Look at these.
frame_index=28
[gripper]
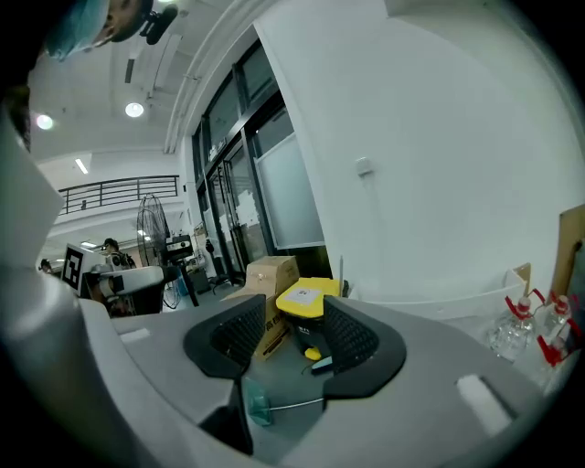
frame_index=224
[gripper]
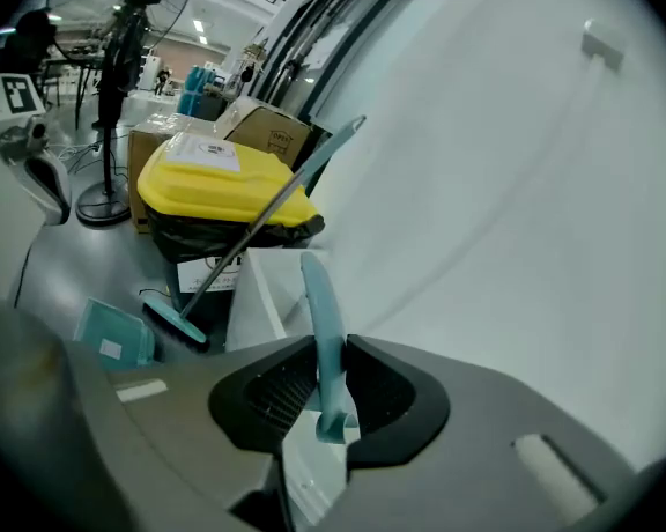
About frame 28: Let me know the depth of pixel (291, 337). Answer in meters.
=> Its depth is about 1.05m.
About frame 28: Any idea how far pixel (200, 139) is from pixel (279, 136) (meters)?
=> Roughly 3.07m in a straight line.
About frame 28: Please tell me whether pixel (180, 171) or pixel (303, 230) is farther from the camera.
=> I think pixel (180, 171).
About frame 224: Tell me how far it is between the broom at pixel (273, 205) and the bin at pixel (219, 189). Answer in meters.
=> Roughly 0.11m.
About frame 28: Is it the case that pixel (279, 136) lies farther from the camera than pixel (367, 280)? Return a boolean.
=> true
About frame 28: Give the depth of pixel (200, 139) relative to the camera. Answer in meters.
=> I'd say 2.92m.
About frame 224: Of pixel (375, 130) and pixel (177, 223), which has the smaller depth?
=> It looks like pixel (177, 223) is nearer.
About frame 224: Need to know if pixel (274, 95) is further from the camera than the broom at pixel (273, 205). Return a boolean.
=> true
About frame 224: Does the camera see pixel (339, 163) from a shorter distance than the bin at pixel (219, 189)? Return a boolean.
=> false
